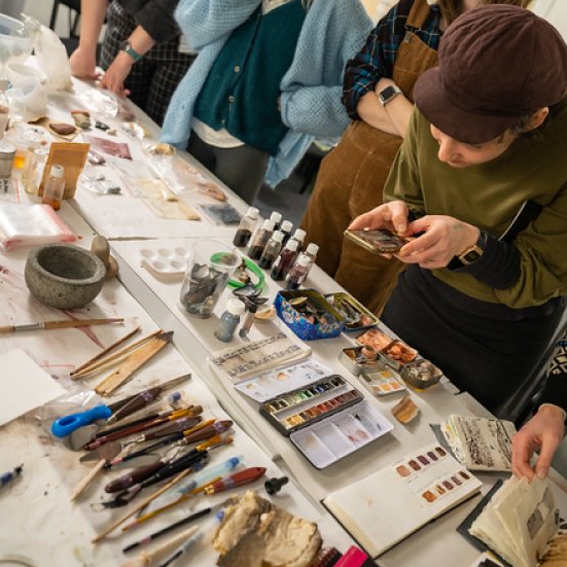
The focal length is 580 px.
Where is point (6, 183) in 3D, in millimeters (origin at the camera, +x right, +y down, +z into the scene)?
(-690, -251, 1501)

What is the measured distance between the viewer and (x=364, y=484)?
103 centimetres

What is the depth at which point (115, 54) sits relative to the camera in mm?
2473

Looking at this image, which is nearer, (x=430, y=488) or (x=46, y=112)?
(x=430, y=488)

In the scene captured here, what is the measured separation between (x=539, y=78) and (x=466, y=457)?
75cm

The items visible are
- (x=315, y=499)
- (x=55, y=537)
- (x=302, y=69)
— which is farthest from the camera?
(x=302, y=69)

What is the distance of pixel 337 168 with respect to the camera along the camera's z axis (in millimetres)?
1921

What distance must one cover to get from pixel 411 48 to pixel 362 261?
66 cm

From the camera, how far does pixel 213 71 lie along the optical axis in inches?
78.2

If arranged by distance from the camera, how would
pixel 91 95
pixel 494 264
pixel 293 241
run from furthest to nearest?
pixel 91 95, pixel 293 241, pixel 494 264

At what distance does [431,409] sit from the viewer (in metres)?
1.30

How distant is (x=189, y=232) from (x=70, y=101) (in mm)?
884

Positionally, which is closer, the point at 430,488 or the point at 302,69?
the point at 430,488

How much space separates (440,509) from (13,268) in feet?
3.18

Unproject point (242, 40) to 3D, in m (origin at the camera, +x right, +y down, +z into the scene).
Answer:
(-0.14, -0.82, 1.95)

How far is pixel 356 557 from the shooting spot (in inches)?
33.7

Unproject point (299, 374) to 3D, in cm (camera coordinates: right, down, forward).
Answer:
(4, 19, 123)

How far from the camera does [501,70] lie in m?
1.04

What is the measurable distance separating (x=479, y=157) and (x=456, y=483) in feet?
2.23

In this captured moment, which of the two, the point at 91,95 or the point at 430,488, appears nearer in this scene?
the point at 430,488

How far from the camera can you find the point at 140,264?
1410 millimetres

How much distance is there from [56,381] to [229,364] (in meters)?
0.33

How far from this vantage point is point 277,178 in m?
2.19
